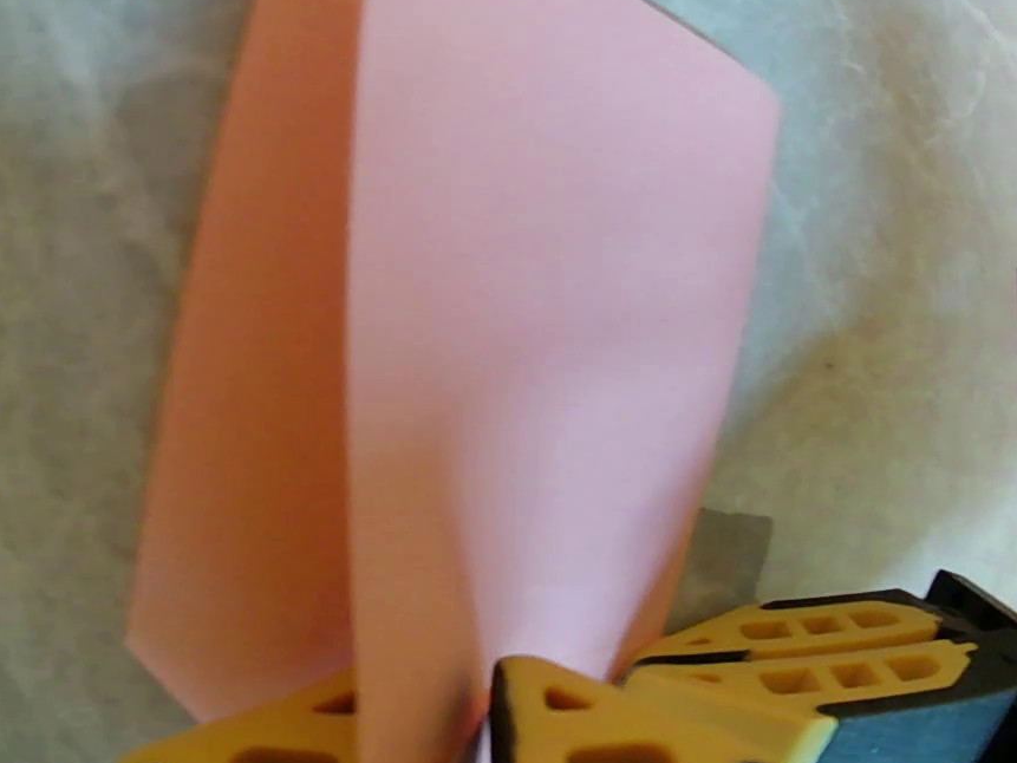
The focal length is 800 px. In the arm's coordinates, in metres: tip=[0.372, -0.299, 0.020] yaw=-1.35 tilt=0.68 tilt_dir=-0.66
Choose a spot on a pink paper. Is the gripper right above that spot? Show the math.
Pink paper: pixel (560, 161)
Where the gripper would land: (387, 648)
Error right in the image ≈ 0.031 m
Error up in the image ≈ 0.062 m
Image right, in the arm's axes = (cos(yaw), sin(yaw)) = (cos(-1.35), sin(-1.35)) = (0.219, -0.976)
Image up, in the arm's axes = (-sin(yaw), cos(yaw)) = (0.976, 0.219)
Move = error right × image right + error up × image up = 0.031 × (0.219, -0.976) + 0.062 × (0.976, 0.219) = (0.067, -0.017) m
Target = tip + move = (0.372, -0.299) + (0.067, -0.017) = (0.439, -0.316) m
Distance to move = √(0.067² + (-0.017)²) = 0.069 m
Lined up (within 0.02 m)? 0.069 ≥ 0.02, so no
